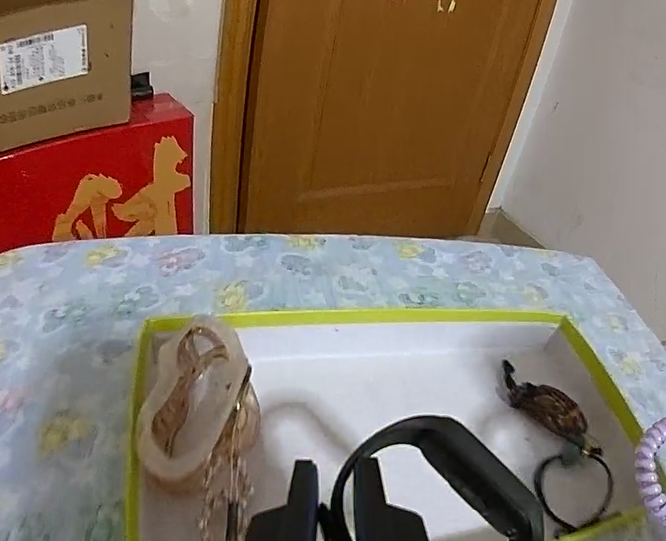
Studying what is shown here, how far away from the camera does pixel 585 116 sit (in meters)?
1.153

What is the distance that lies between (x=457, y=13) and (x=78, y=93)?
0.840m

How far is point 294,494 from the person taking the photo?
9.5 centimetres

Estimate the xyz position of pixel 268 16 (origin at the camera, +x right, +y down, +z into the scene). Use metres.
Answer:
(-0.116, -0.479, 0.751)

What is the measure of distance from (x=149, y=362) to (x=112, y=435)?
0.043m

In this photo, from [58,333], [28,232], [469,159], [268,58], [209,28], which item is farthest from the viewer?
[469,159]

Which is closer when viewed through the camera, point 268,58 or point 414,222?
point 268,58

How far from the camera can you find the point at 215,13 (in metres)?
0.730

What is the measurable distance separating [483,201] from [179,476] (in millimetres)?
1432

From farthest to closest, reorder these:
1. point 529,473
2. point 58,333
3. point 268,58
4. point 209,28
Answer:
point 268,58
point 209,28
point 58,333
point 529,473

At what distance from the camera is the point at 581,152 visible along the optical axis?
119.1cm

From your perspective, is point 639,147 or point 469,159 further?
point 469,159

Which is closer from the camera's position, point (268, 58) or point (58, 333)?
point (58, 333)

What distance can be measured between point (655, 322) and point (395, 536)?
4.300 feet

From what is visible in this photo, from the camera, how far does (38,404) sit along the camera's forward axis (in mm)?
207

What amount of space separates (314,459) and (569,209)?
4.319ft

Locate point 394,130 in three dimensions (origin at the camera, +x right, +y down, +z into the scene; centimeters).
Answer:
(14.7, -35.0, 108.1)

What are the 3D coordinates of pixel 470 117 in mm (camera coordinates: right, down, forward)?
(377, -441, 1191)

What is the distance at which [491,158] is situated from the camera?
134.1 centimetres

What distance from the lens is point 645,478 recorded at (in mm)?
129

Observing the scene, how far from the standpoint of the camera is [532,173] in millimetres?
1372

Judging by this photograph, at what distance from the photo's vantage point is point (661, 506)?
4.74 inches

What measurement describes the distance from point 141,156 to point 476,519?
67.2cm
